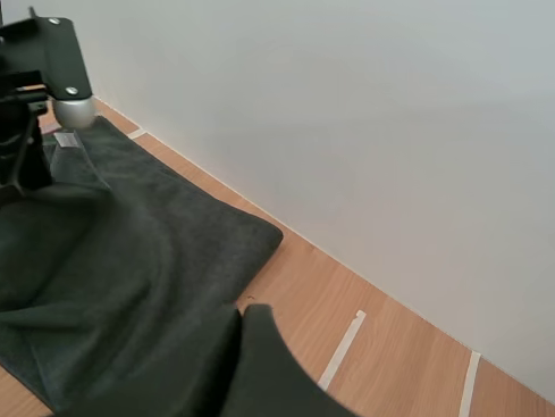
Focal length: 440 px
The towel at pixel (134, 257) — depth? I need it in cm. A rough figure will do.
Approximately 53 centimeters.

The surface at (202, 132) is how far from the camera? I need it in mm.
Roughly 669 millimeters from the viewpoint.

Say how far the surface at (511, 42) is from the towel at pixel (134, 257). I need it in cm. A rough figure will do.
The distance is about 47 centimeters.

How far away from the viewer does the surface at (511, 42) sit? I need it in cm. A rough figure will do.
41 centimeters.

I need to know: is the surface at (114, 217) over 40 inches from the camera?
no

